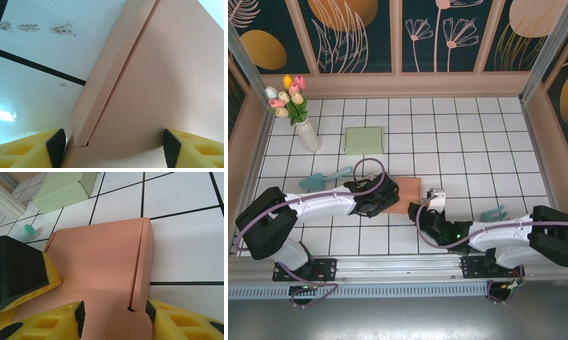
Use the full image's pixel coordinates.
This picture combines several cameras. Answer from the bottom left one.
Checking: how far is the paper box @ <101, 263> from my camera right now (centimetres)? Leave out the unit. 15.0
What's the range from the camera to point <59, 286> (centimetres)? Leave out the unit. 15.8
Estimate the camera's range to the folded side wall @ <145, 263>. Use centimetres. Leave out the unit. 13.7
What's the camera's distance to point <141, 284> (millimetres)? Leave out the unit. 125
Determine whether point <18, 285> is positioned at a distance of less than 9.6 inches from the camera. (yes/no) Yes.
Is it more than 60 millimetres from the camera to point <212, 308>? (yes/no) Yes.
